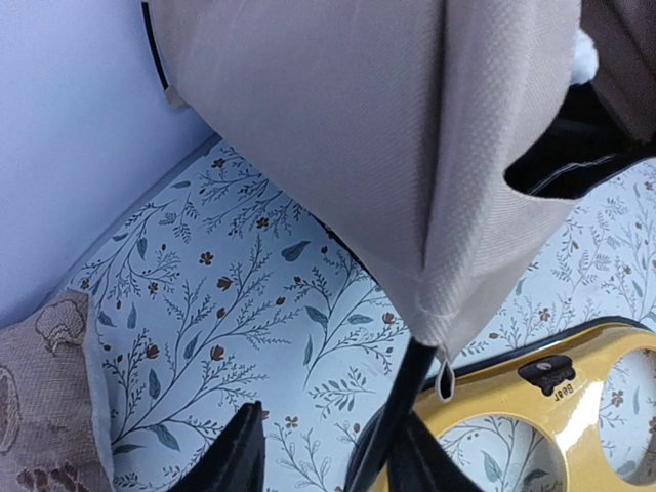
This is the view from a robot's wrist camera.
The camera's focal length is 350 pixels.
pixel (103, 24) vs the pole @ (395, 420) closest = the pole @ (395, 420)
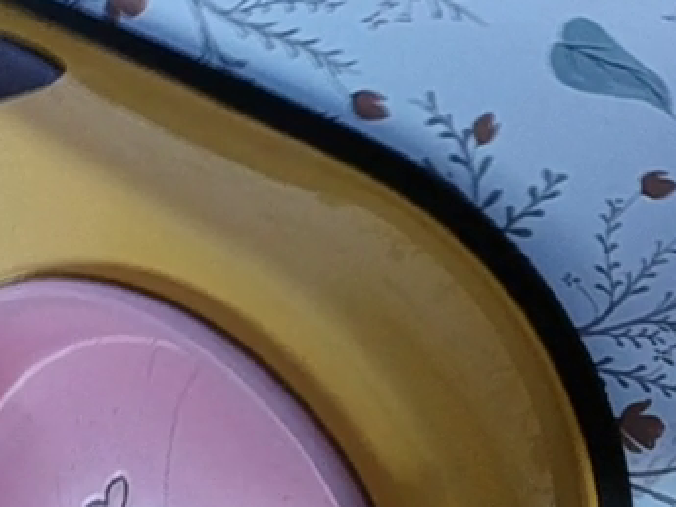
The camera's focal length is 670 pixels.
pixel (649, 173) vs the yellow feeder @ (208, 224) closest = the yellow feeder @ (208, 224)
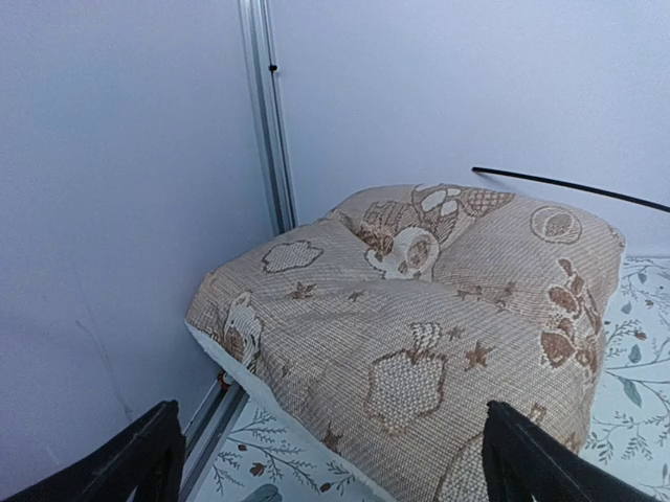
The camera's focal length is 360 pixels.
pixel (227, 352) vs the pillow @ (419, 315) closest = the pillow @ (419, 315)
